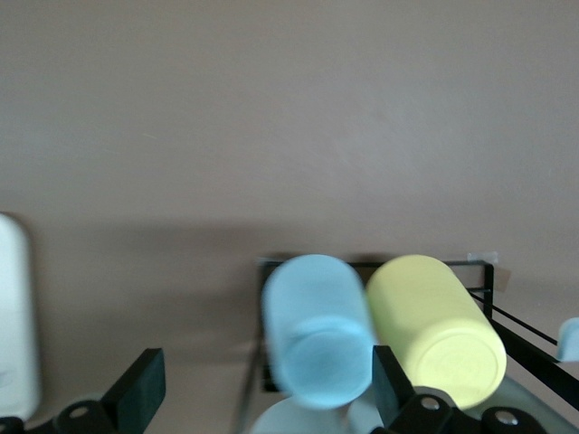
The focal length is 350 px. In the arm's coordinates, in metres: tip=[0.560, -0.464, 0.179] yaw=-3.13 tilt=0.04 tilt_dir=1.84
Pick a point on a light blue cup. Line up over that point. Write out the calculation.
Light blue cup: at (317, 335)
Going straight down, the gripper lands at: (275, 307)
Gap right in the image ≈ 0.024 m
Gap up in the image ≈ -0.004 m
Image right, in the arm's axes = (cos(yaw), sin(yaw)) = (cos(-3.13), sin(-3.13)) = (-1.000, -0.012)
Image up, in the arm's axes = (-sin(yaw), cos(yaw)) = (0.012, -1.000)
Move = gap right * image right + gap up * image up = 0.024 * (-1.000, -0.012) + (-0.004) * (0.012, -1.000) = (-0.024, 0.004) m
Target = tip + move = (0.560, -0.464) + (-0.024, 0.004) = (0.536, -0.460) m
Distance to move = sqrt((-0.024)^2 + 0.004^2) = 0.024 m
Lined up already (within 0.02 m)? 0.024 >= 0.02, so no
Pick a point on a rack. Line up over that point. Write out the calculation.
Rack: at (481, 268)
Going straight down, the gripper lands at: (275, 307)
Gap right in the image ≈ 0.204 m
Gap up in the image ≈ -0.014 m (as if seen from straight overhead; perspective puts the point's pixel above the landing spot)
Image right, in the arm's axes = (cos(yaw), sin(yaw)) = (cos(-3.13), sin(-3.13)) = (-1.000, -0.012)
Image up, in the arm's axes = (-sin(yaw), cos(yaw)) = (0.012, -1.000)
Move = gap right * image right + gap up * image up = 0.204 * (-1.000, -0.012) + (-0.014) * (0.012, -1.000) = (-0.204, 0.012) m
Target = tip + move = (0.560, -0.464) + (-0.204, 0.012) = (0.356, -0.452) m
Distance to move = sqrt((-0.204)^2 + 0.012^2) = 0.204 m
Lined up already (within 0.02 m)? 0.204 >= 0.02, so no
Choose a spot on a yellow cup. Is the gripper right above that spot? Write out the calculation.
Yellow cup: at (439, 328)
Going straight down, the gripper lands at: (275, 307)
Gap right in the image ≈ 0.086 m
Gap up in the image ≈ 0.003 m
Image right, in the arm's axes = (cos(yaw), sin(yaw)) = (cos(-3.13), sin(-3.13)) = (-1.000, -0.012)
Image up, in the arm's axes = (-sin(yaw), cos(yaw)) = (0.012, -1.000)
Move = gap right * image right + gap up * image up = 0.086 * (-1.000, -0.012) + 0.003 * (0.012, -1.000) = (-0.086, -0.004) m
Target = tip + move = (0.560, -0.464) + (-0.086, -0.004) = (0.474, -0.468) m
Distance to move = sqrt((-0.086)^2 + (-0.004)^2) = 0.086 m
Lined up (within 0.02 m)? 0.086 >= 0.02, so no
